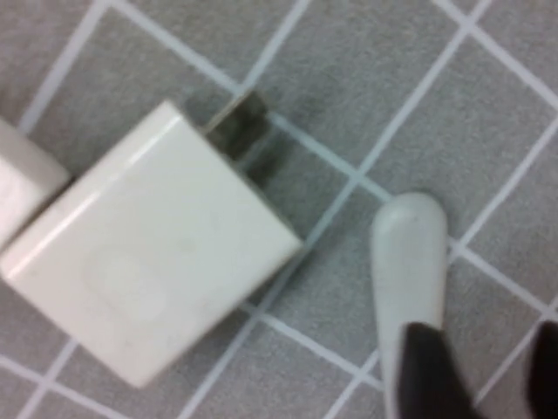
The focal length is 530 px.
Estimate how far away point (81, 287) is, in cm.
11.7
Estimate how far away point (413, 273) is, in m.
0.15
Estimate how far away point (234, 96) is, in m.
0.14
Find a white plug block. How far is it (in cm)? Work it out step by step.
Pixel: (149, 279)
Endpoints: (64, 332), (235, 171)
Span in the image = √((235 − 64)² + (332 − 171)²) = 235 px
Actual span ≈ 5.2 cm
Distance from the camera = focal length × actual span / span in the image = 530 × 5.2 / 235 = 11.7 cm
